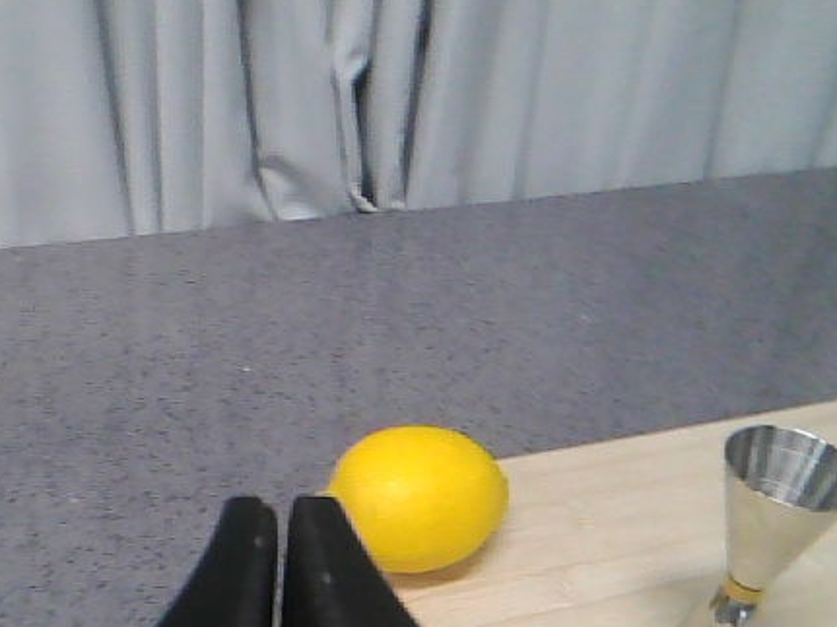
how much left or right till im lined up with the lemon
Answer in a sentence. Answer: The off-center distance of the lemon from the gripper centerline is 2.5 inches right.
how much left or right till im lined up with the steel jigger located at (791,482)
Answer in a sentence. Answer: The off-center distance of the steel jigger from the gripper centerline is 7.6 inches right.
How far must the jaws travel forward to reach the level of the steel jigger? Answer in a sentence. Answer: The along-axis distance from the fingertips to the steel jigger works out to 8.4 inches.
